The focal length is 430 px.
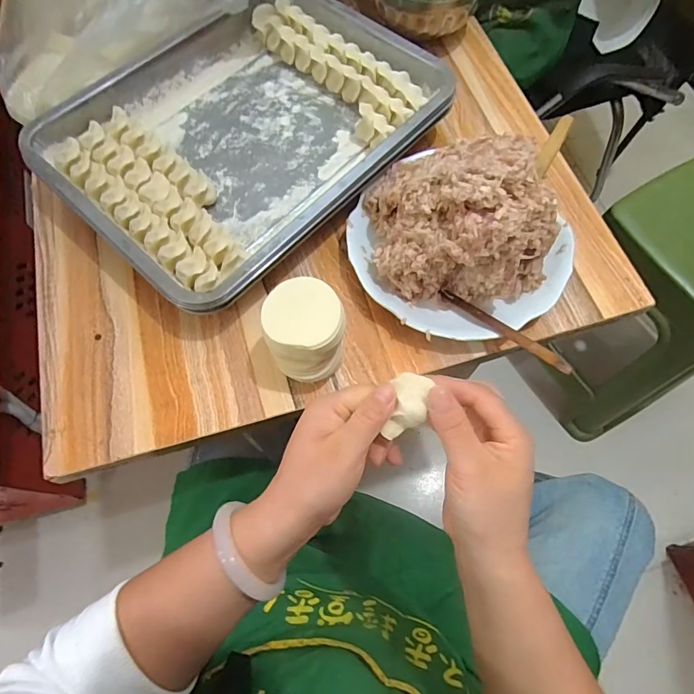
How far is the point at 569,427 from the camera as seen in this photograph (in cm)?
105.0

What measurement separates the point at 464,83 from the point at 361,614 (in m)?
0.631

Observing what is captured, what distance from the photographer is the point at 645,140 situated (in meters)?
1.397

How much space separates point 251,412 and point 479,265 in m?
0.247

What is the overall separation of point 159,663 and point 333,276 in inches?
13.68

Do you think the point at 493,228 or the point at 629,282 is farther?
the point at 629,282

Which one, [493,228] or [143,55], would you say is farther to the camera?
[143,55]

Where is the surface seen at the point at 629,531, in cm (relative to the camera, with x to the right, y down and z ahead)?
(34.2, 22.4, 50.5)

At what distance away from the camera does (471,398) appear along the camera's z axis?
0.865 ft

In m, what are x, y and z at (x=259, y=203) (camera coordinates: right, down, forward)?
(-0.092, -0.150, 0.463)

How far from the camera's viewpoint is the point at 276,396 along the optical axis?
15.69 inches

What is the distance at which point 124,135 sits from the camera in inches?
18.49

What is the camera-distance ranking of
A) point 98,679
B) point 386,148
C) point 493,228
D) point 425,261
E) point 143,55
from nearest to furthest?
1. point 98,679
2. point 493,228
3. point 425,261
4. point 386,148
5. point 143,55

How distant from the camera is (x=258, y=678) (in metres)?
0.327

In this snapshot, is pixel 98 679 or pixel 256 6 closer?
pixel 98 679

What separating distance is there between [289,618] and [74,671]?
0.664 feet

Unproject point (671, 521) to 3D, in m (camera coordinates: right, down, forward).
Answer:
(0.752, 0.406, 0.970)

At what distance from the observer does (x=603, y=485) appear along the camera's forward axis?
0.557 metres

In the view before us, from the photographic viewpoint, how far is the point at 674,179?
74.6 centimetres

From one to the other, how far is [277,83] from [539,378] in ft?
2.928

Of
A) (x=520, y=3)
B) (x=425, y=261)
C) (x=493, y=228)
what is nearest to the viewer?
(x=493, y=228)

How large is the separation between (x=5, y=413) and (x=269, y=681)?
795mm

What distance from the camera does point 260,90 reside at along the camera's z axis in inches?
20.72
